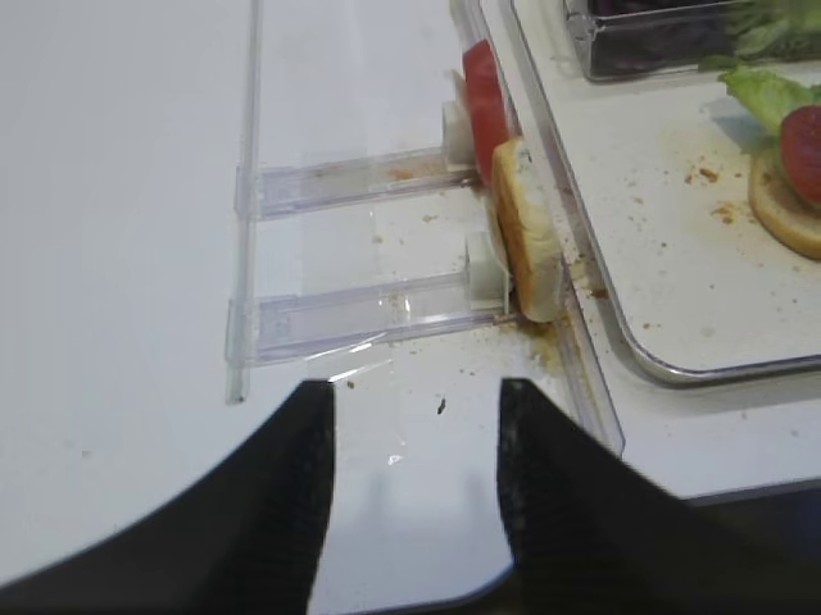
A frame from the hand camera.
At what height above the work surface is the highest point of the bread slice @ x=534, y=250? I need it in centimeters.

8.6 centimetres

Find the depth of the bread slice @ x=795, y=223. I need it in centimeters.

33.2 centimetres

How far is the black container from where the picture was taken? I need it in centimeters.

40.7 centimetres

